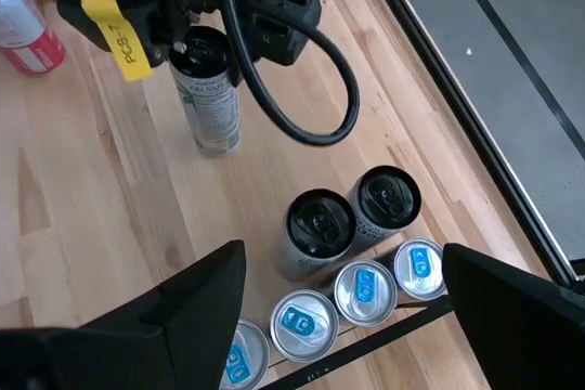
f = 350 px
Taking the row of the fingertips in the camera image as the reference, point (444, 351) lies below it.
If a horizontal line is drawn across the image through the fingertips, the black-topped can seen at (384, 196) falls above it.
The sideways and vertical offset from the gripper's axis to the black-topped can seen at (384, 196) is 4 cm to the right and 5 cm down.
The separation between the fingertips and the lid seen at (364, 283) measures 18 cm.
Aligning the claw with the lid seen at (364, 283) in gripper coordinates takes 2 cm to the right and 11 cm down.
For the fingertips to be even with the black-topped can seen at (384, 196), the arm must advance 17 cm.
